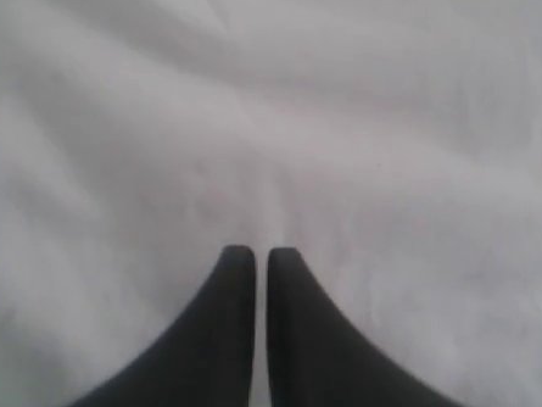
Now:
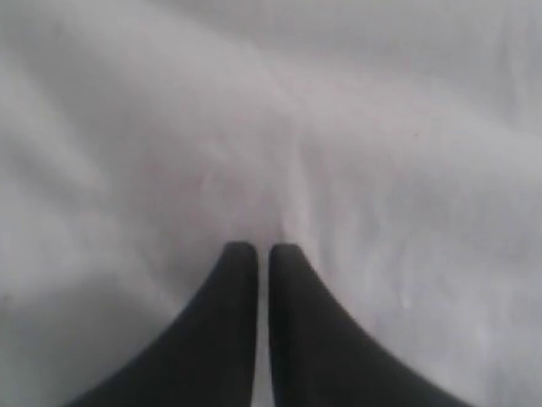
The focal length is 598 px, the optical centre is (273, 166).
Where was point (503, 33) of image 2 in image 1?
[457, 73]
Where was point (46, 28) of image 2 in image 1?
[47, 76]
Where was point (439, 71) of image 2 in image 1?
[399, 107]
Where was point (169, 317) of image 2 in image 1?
[156, 332]
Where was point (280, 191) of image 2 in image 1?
[256, 217]
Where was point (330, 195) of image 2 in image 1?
[302, 220]
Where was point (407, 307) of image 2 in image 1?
[376, 323]
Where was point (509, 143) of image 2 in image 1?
[467, 171]
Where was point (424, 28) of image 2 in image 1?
[384, 70]
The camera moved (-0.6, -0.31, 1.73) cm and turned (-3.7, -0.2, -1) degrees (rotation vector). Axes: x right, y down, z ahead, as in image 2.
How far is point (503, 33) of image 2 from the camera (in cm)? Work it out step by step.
Match in image 1: (457, 73)
Lens distortion: small
Without the rotation = (457, 73) rotated by (3.7, 0.2, 1) degrees = (463, 36)
Disparity in x = 463 - 503 = -40 px
Pixels from centre = 463 - 273 = 190 px
Depth = (focal length * move right - pixels from centre * move ahead) / disparity = (598 * (-0.6) - 190 * 1.73) / (-40) = (-358.8 - 328.7) / (-40) = -687.5 / (-40) = 17.2 cm
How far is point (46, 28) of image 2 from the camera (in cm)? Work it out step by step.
Match in image 1: (47, 76)
Lens distortion: small
Without the rotation = (47, 76) rotated by (3.7, 0.2, 1) degrees = (49, 32)
Disparity in y = 32 - 28 = 4 px, too small to triangulate
Estimated depth: about 13.1 cm
